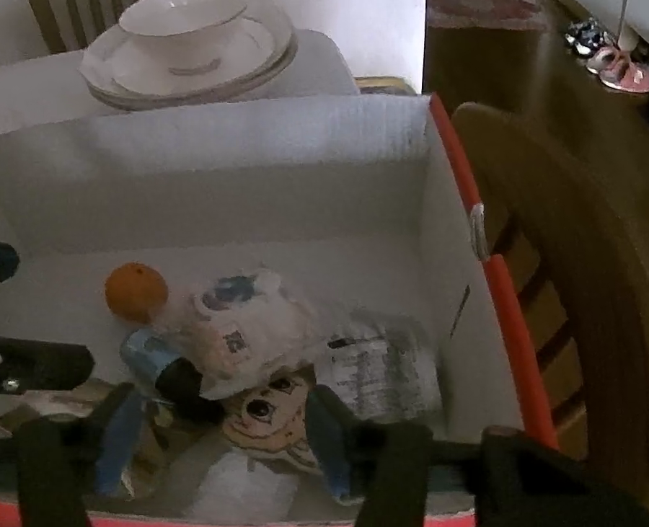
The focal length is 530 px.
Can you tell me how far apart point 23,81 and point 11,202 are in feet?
1.042

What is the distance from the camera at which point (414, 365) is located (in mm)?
266

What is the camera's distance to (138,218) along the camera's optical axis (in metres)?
0.326

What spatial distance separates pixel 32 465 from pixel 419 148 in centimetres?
26.7

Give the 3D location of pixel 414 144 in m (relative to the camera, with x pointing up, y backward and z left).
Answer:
(0.066, -0.297, -0.052)

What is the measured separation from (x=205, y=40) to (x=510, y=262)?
0.303m

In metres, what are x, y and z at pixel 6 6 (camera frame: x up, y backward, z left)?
(0.651, -1.047, 0.754)

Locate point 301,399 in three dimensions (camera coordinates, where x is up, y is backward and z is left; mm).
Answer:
(-63, -246, 10)

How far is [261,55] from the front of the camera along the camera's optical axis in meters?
0.452

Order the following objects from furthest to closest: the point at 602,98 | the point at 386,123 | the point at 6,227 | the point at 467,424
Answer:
the point at 602,98 > the point at 6,227 > the point at 386,123 > the point at 467,424

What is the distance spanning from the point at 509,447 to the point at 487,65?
218.2cm

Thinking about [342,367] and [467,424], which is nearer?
[467,424]

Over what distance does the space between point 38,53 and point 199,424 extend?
1291 mm

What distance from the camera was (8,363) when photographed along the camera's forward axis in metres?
0.139

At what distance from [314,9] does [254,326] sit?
3.737 feet

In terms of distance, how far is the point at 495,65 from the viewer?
2010 millimetres

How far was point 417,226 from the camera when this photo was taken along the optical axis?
1.122 feet

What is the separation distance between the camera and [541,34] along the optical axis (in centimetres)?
221.8

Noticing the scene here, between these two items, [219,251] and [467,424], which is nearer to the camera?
[467,424]

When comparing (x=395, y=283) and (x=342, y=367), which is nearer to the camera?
(x=342, y=367)

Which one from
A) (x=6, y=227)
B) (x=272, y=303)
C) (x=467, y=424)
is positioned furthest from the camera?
(x=6, y=227)

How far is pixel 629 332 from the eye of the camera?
0.278 m

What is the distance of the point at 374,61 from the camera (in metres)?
1.309
